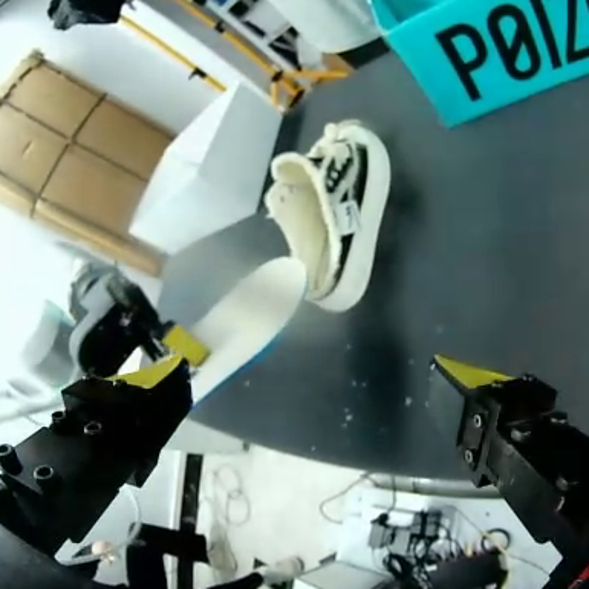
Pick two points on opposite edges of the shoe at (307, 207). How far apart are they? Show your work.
True size ≈ 14.1 cm
Opposite edges: (265, 198), (380, 224)
Size in pixels = √((380 - 265)² + (224 - 198)²) = 118 px
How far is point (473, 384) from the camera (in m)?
0.08
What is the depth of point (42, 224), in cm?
115.5
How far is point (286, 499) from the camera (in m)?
1.04
